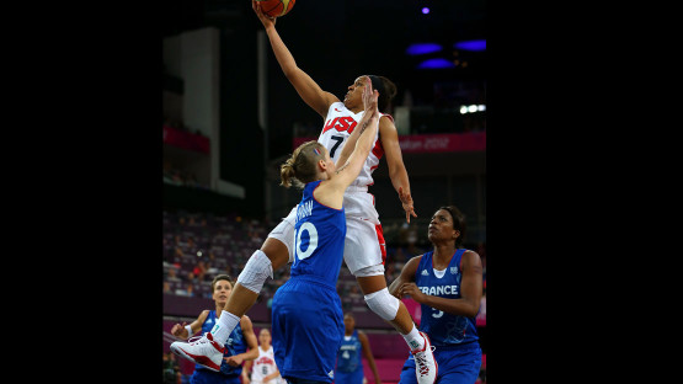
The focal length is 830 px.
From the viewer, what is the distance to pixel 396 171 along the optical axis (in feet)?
20.8

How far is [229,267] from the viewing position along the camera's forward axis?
26.4 meters

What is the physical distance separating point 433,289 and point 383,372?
1429 centimetres

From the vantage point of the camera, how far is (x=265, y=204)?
33141 mm

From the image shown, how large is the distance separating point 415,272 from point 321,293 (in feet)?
5.54

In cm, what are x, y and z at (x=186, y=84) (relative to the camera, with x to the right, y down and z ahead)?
(-619, -430, 3296)

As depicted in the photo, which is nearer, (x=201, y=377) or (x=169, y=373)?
(x=201, y=377)

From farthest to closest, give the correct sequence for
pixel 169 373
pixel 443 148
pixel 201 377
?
pixel 443 148 > pixel 169 373 > pixel 201 377

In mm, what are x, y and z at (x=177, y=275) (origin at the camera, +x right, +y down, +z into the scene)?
(-4561, 2315, 23052)

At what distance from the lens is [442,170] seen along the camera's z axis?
109 feet

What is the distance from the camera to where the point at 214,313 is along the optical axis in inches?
315

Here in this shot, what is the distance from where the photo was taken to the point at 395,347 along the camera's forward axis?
842 inches

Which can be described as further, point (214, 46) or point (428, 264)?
point (214, 46)

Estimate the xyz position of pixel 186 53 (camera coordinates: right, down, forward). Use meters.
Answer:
(-6.19, -5.53, 32.94)

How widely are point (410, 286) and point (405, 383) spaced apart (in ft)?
2.43

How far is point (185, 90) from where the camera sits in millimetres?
32899

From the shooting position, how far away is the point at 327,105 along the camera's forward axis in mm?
6636

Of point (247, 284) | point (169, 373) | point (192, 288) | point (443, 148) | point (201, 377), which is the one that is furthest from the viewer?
point (443, 148)

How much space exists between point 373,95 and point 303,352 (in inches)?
71.8

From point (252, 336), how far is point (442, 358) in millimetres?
2136

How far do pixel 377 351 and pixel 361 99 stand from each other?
51.9 feet

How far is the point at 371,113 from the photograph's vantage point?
5.67m

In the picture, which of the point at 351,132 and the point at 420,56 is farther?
the point at 420,56
